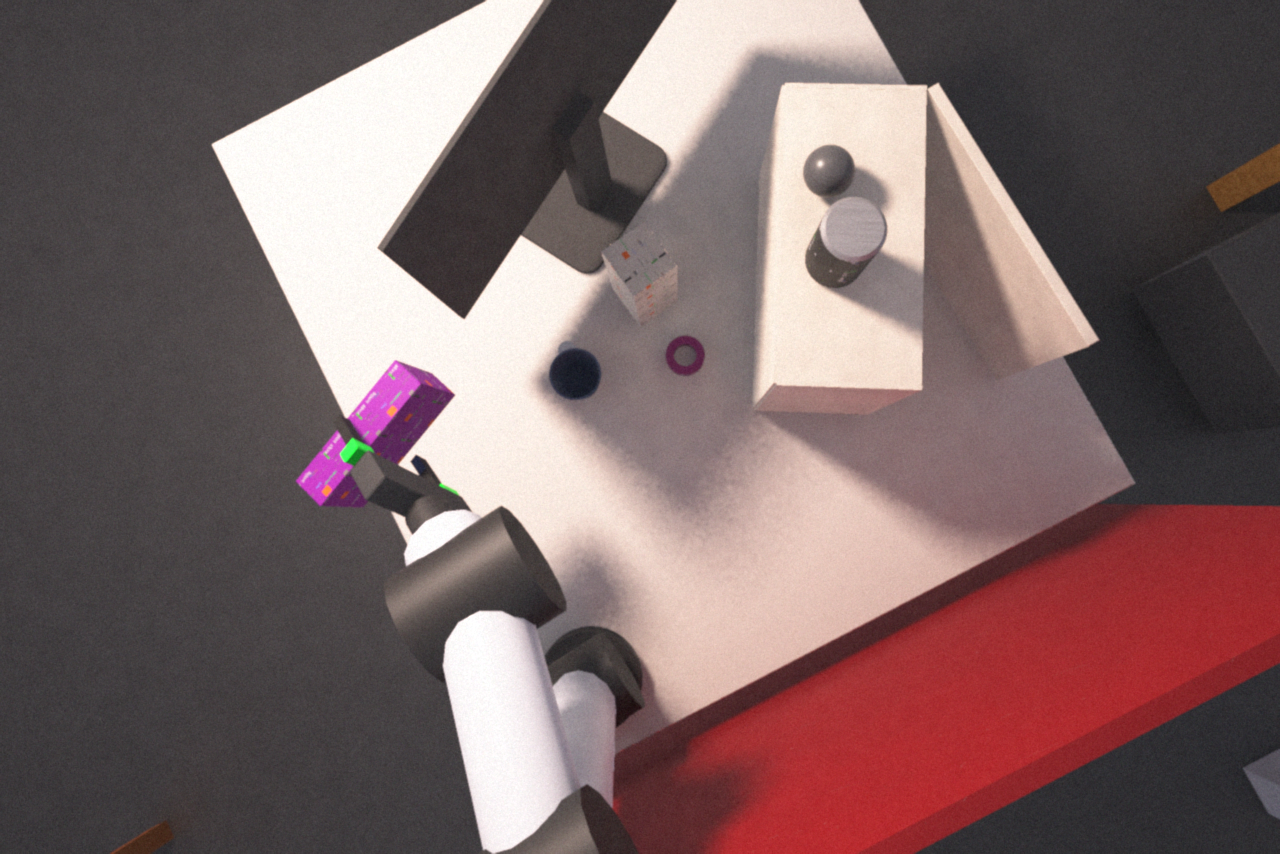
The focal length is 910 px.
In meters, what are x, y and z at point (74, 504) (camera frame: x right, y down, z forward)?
(-1.385, 0.190, 2.227)

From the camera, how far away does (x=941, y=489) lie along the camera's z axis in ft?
4.215

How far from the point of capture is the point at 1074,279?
2167mm

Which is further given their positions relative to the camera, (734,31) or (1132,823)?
(1132,823)

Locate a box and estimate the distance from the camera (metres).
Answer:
(380, 429), 0.950 metres

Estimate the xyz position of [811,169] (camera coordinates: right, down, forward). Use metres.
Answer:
(0.185, -0.278, 0.983)

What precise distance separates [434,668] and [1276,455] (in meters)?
2.140

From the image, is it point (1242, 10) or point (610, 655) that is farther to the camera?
point (1242, 10)

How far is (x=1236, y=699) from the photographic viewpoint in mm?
2076

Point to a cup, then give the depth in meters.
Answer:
[575, 374], 1.316 meters

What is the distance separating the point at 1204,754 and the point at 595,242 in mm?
1846

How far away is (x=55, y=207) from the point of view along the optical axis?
2289 mm

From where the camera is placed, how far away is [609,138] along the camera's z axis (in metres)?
1.335

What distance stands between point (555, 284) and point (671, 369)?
21.3 centimetres

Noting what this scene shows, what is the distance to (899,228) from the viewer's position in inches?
40.16

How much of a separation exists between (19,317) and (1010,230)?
7.639 ft

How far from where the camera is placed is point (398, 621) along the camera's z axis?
0.758 m

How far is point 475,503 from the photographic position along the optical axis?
51.62 inches

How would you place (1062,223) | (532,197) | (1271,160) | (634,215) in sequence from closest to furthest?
(532,197) → (634,215) → (1271,160) → (1062,223)
